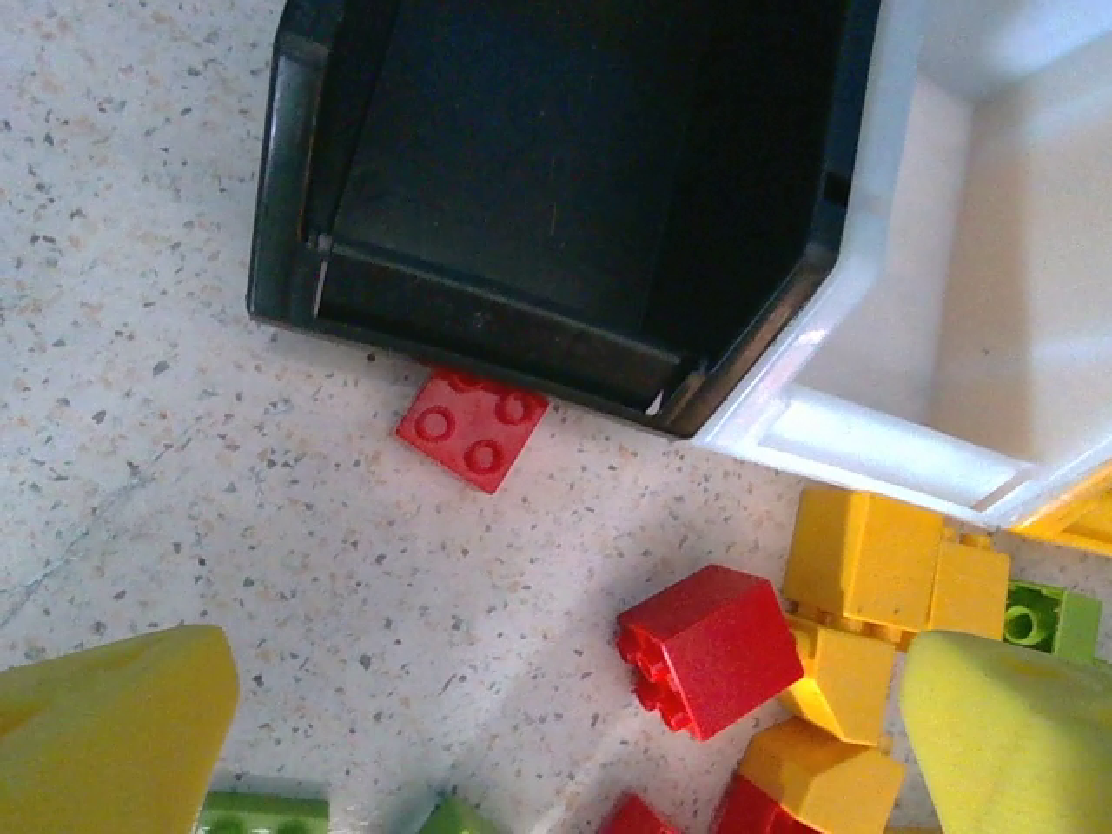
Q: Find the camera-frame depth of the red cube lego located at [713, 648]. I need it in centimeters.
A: Around 19 cm.
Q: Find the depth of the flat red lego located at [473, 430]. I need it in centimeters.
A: Around 18 cm.
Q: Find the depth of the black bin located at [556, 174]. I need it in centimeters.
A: Around 21 cm.
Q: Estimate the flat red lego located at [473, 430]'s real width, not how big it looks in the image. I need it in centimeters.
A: 3 cm wide.
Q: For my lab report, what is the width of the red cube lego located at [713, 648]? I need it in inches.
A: Around 2 in, I'd say.
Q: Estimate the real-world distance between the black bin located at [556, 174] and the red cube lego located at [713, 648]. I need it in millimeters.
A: It comes to 149 mm.
